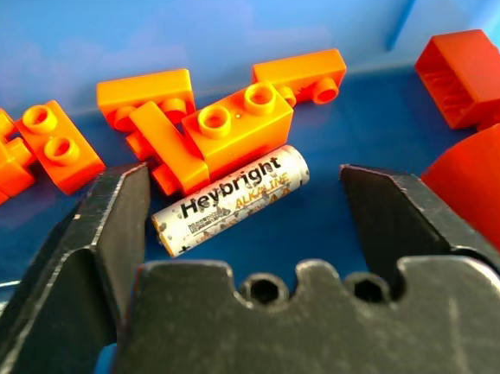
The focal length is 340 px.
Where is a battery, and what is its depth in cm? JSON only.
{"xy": [231, 187], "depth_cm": 10.4}
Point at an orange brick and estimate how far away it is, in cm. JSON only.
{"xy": [241, 123], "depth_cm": 10.2}
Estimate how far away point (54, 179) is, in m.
0.103
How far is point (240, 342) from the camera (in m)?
0.047
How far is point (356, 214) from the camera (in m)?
0.096
